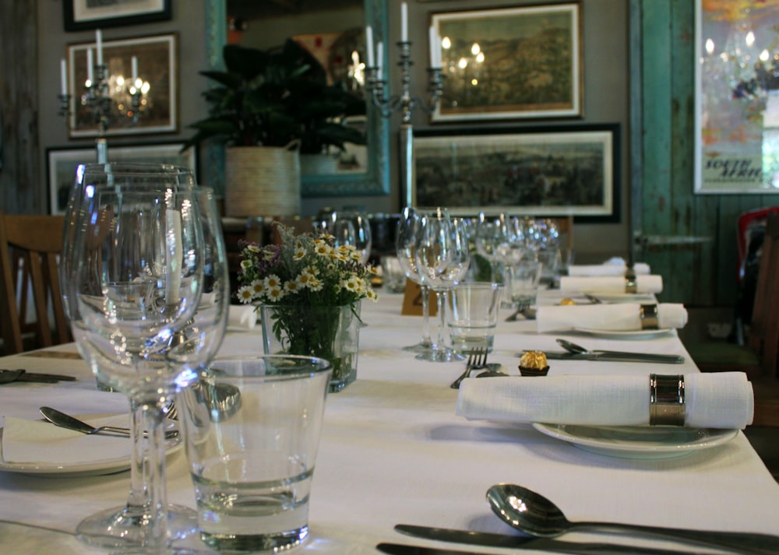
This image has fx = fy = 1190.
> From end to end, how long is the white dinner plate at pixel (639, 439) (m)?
0.154
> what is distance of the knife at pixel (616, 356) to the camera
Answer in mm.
1296
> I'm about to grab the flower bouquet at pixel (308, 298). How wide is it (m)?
0.152
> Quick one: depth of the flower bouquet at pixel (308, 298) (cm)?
117.2
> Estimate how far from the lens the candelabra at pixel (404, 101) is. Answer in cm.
354.1
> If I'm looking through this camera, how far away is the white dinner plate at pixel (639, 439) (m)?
0.944
